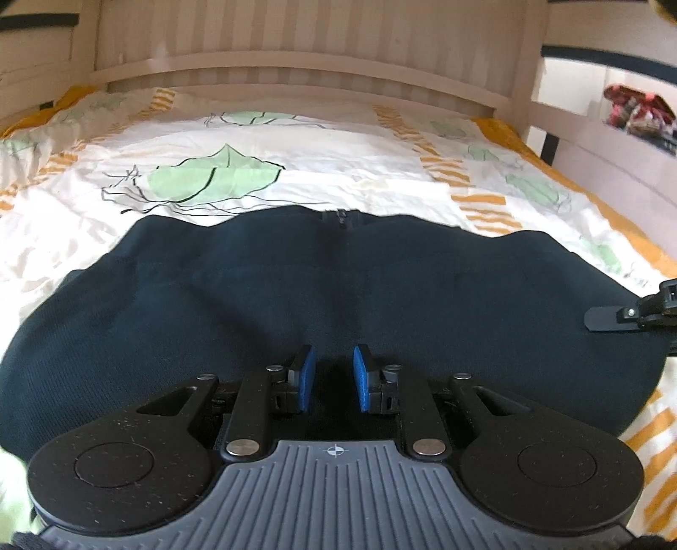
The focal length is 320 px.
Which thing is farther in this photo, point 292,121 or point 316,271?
point 292,121

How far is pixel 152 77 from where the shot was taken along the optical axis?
908mm

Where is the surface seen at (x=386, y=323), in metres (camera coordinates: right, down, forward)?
(0.029, 0.022, 0.174)

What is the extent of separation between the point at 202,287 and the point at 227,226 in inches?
2.70

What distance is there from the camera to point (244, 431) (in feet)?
0.214

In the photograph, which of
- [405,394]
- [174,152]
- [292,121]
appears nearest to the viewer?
[405,394]

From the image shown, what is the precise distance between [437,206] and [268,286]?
12.73 inches

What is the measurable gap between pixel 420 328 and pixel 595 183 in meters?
0.950

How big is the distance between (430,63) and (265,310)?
4.164 ft

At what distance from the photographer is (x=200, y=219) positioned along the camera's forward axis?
0.330 m

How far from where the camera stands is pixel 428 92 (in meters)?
1.052

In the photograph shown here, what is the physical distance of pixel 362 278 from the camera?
0.654ft

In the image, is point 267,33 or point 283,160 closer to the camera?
point 283,160

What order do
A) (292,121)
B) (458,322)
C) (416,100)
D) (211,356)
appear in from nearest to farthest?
(211,356) → (458,322) → (292,121) → (416,100)

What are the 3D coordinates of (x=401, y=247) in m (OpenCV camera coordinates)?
(0.048, -0.027, 0.224)

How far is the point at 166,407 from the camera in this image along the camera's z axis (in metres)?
0.076

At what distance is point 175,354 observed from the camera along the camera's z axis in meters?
0.146

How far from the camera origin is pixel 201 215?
1.113 ft

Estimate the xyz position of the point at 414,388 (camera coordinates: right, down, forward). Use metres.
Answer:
(0.023, 0.030, 0.086)

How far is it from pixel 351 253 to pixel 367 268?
0.057 feet

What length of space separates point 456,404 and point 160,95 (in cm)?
127.7

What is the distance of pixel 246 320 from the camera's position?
168 millimetres

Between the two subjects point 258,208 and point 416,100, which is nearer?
point 258,208
